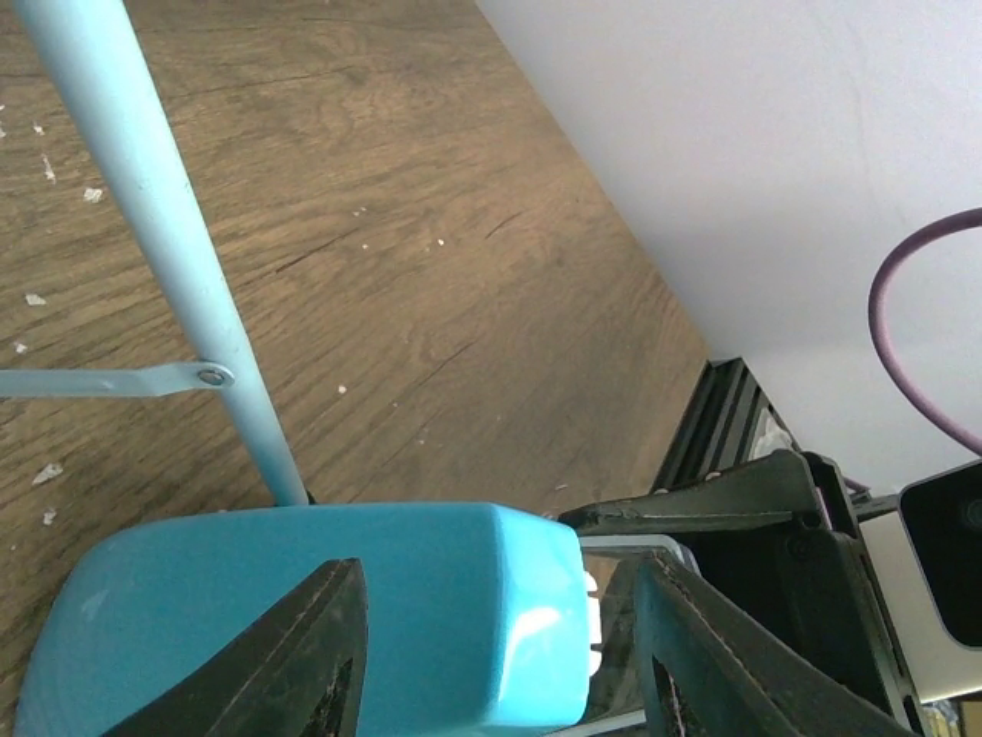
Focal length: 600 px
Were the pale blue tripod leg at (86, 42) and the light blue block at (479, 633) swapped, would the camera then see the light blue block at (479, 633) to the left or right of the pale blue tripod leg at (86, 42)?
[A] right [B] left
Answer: [B] left
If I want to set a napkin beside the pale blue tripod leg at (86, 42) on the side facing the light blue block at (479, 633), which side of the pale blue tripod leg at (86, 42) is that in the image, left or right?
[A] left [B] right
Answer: [B] right
